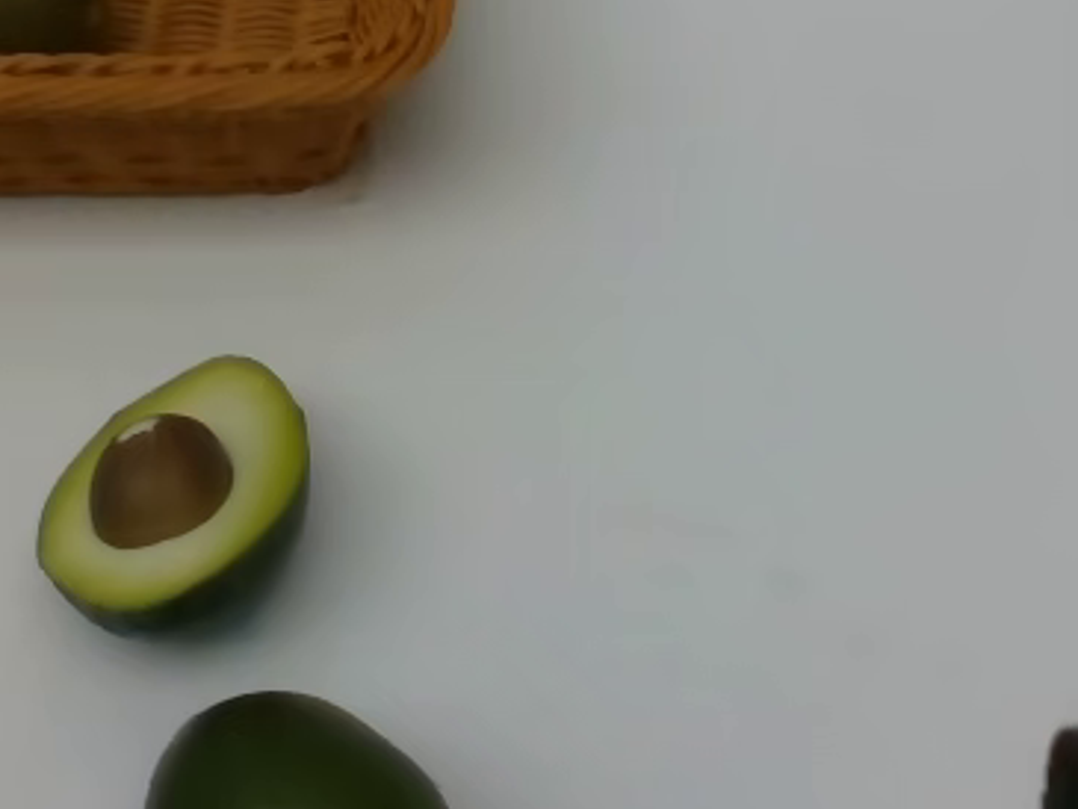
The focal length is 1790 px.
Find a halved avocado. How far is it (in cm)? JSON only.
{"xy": [175, 491], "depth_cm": 43.1}
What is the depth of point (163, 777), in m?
0.385
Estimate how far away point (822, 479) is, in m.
0.489
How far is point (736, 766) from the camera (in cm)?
43.2
